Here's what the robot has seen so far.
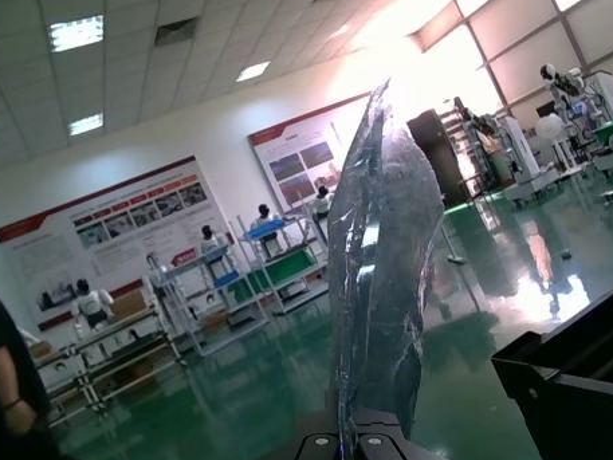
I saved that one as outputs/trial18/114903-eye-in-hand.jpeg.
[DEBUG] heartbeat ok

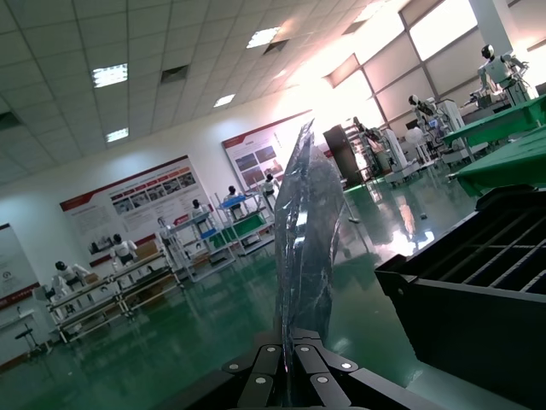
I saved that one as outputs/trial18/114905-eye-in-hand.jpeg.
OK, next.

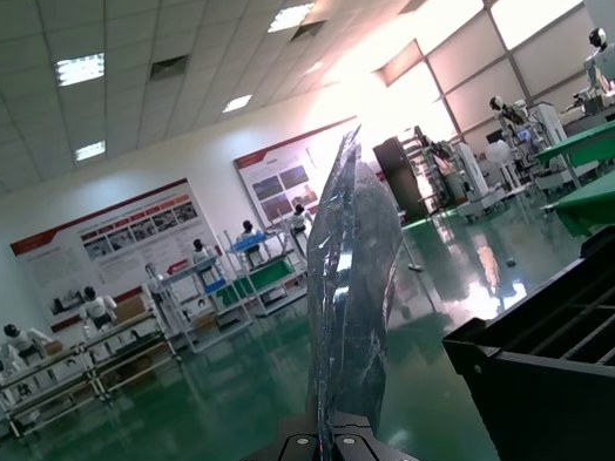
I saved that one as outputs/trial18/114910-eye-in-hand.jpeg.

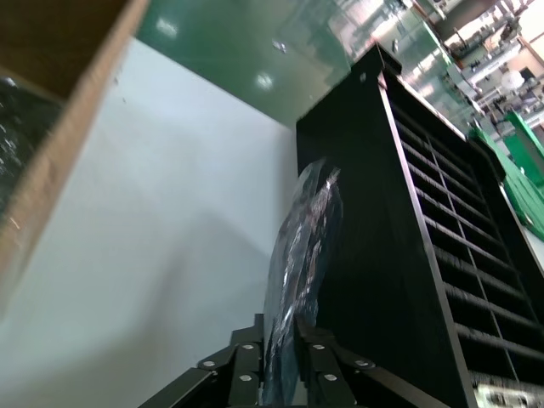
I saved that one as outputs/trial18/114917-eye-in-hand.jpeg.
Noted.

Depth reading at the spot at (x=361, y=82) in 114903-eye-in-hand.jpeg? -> It's 9.17 m away.
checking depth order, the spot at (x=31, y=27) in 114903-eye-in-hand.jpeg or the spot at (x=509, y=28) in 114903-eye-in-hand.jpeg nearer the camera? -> It's the spot at (x=31, y=27) in 114903-eye-in-hand.jpeg.
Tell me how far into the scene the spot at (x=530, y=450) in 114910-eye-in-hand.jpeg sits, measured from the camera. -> Estimated at 0.47 m.
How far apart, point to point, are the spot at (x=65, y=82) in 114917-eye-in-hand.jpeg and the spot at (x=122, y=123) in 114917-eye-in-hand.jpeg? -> Straight line: 0.06 m.
